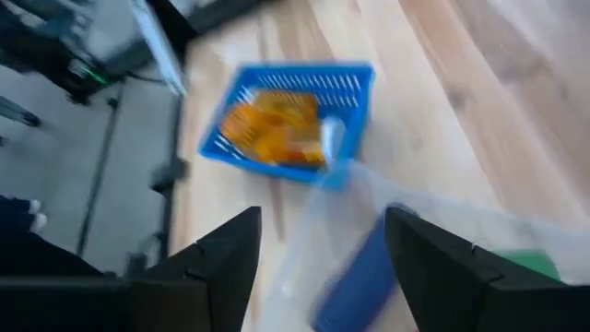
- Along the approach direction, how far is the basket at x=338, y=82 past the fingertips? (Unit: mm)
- 199 mm or so.
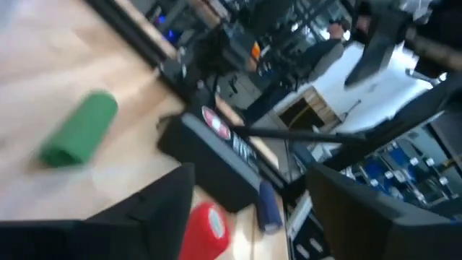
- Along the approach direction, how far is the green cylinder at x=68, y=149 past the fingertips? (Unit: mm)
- 90 mm or so.
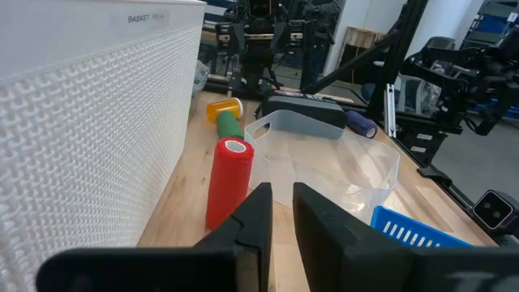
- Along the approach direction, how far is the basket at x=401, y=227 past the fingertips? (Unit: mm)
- 142 mm or so.
